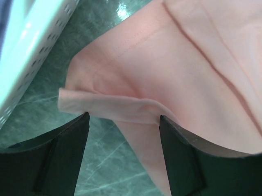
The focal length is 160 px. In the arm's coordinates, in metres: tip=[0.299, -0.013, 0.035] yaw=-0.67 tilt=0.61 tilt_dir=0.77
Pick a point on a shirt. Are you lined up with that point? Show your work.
Shirt: at (123, 108)
Going straight down, the gripper lands at: (123, 111)
Gap right in the picture ~ 0.000 m
Gap up in the picture ~ 0.004 m
Picture right, in the arm's axes = (cos(yaw), sin(yaw)) = (cos(-0.67), sin(-0.67)) = (0.784, -0.621)
Picture up, in the arm's axes = (-sin(yaw), cos(yaw)) = (0.621, 0.784)
Move = gap right * picture right + gap up * picture up = 0.000 * (0.784, -0.621) + 0.004 * (0.621, 0.784) = (0.002, 0.003) m
Target = tip + move = (0.299, -0.013) + (0.002, 0.003) = (0.301, -0.010) m
Distance to move = sqrt(0.002**2 + 0.003**2) = 0.004 m
Lined up (within 0.02 m)? 0.004 < 0.02, so yes
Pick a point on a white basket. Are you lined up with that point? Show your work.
White basket: at (29, 44)
Going straight down, the gripper lands at: (123, 111)
Gap right in the picture ~ -0.043 m
Gap up in the picture ~ 0.061 m
Picture right, in the arm's axes = (cos(yaw), sin(yaw)) = (cos(-0.67), sin(-0.67)) = (0.784, -0.621)
Picture up, in the arm's axes = (-sin(yaw), cos(yaw)) = (0.621, 0.784)
Move = gap right * picture right + gap up * picture up = -0.043 * (0.784, -0.621) + 0.061 * (0.621, 0.784) = (0.004, 0.075) m
Target = tip + move = (0.299, -0.013) + (0.004, 0.075) = (0.303, 0.062) m
Distance to move = sqrt(0.004**2 + 0.075**2) = 0.075 m
Lined up (within 0.02 m)? 0.075 >= 0.02, so no
